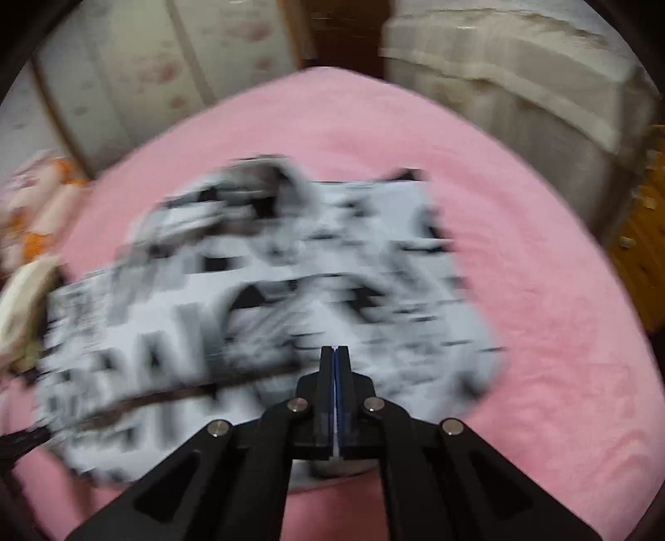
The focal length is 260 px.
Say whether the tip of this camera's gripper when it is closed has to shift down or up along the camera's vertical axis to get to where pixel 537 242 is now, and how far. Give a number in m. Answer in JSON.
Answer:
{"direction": "up", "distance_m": 0.080}

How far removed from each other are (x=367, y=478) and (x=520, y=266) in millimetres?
212

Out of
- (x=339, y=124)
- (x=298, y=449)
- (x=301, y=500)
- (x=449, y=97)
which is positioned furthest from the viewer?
(x=449, y=97)

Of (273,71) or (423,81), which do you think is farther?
(273,71)

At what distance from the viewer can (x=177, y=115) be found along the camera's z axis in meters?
1.435

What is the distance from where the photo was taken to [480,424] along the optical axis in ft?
0.425

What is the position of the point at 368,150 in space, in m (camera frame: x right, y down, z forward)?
(0.049, -0.192, 0.324)

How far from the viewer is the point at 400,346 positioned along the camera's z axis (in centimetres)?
15.8

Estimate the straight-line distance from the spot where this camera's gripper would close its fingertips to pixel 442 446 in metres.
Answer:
0.075

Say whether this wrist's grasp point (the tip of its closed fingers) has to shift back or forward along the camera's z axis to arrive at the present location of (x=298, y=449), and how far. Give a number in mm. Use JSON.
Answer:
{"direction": "back", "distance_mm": 64}

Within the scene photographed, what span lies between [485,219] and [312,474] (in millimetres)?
263

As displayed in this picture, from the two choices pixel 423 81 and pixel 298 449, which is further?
pixel 423 81

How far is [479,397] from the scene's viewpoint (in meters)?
0.136

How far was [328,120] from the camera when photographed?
1.378 feet

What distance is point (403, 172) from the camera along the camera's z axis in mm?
280

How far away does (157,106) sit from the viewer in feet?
4.250

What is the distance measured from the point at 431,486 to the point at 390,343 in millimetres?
117

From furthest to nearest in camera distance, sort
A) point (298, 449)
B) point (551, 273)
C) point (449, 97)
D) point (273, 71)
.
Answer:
point (273, 71)
point (449, 97)
point (551, 273)
point (298, 449)

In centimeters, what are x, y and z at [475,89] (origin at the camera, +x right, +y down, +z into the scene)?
(55.8, -77.5, 66.4)

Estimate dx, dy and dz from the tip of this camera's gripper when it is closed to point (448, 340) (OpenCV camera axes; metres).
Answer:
(0.075, -0.001, 0.025)

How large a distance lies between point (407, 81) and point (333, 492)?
174.1 cm

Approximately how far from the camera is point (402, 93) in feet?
1.514

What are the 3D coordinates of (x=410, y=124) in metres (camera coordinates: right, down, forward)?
(0.128, -0.271, 0.354)

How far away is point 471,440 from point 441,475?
1.5 centimetres

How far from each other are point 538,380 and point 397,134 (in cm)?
37.2

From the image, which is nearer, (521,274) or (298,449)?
(298,449)

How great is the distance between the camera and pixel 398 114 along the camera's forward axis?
0.388 metres
